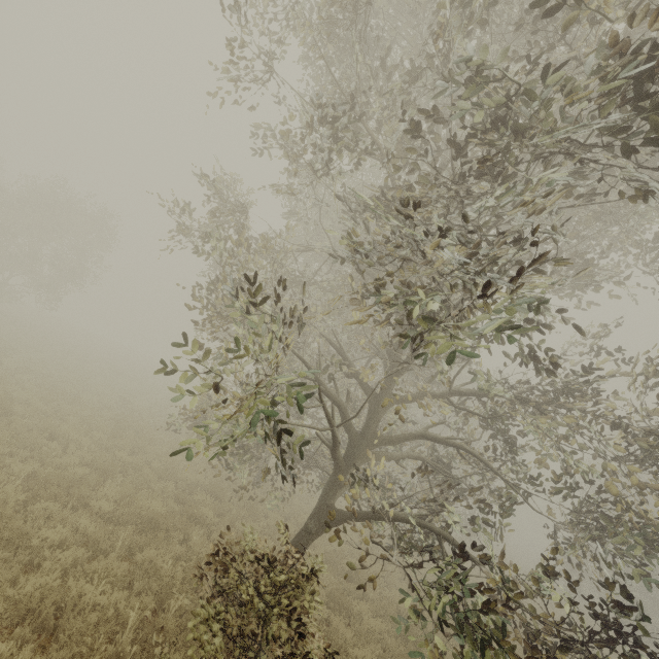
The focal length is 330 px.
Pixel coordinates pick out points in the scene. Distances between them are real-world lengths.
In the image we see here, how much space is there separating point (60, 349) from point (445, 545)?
31.4 meters

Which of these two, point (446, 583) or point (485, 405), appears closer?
point (446, 583)

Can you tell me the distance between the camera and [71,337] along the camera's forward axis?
34688 millimetres

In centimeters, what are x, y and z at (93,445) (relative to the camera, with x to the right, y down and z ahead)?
(-779, 382, 1087)

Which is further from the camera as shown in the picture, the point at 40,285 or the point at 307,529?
the point at 40,285

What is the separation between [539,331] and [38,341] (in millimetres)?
28339

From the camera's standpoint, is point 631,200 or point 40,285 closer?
point 631,200

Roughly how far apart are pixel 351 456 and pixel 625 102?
291 inches

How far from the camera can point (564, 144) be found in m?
2.79

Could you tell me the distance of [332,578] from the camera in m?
10.0

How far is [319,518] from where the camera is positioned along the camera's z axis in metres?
7.52

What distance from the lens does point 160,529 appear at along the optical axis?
26.3 feet

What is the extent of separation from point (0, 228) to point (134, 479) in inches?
931

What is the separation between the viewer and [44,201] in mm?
23375

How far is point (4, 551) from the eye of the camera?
550cm

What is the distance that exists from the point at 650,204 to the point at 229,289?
4389 millimetres

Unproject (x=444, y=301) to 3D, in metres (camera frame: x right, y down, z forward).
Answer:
(1.59, -0.39, 4.56)

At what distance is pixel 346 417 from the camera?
7.80 metres

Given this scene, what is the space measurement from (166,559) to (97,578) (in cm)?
146

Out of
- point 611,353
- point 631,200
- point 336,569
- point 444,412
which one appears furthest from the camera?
point 336,569

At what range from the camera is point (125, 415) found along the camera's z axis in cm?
1647

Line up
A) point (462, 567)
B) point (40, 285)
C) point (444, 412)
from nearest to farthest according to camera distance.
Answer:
point (462, 567)
point (444, 412)
point (40, 285)

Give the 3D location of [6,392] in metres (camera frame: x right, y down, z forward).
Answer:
(-11.13, 2.18, 11.36)
